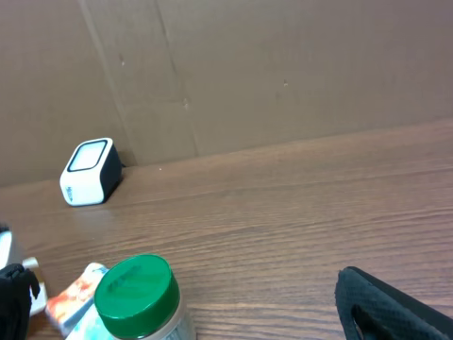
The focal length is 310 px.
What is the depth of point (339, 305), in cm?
9.4
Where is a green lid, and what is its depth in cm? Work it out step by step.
Position in the image: (138, 296)
Edge pixels: (100, 316), (174, 278)
Size in the image = √((174 - 100)² + (316 - 278)²) = 83 px
Real size ≈ 6.1 cm
Depth = focal length × real size / size in the image = 310 × 6.1 / 83 = 22.8 cm
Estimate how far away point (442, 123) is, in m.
0.511
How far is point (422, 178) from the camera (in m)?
0.397
